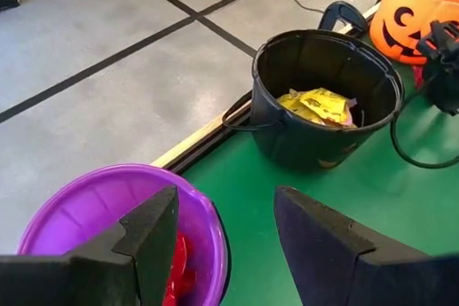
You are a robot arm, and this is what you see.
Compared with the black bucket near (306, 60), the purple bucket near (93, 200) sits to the left in the photo.
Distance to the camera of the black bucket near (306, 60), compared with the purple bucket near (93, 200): farther.
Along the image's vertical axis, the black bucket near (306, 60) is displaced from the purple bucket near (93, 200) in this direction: up.
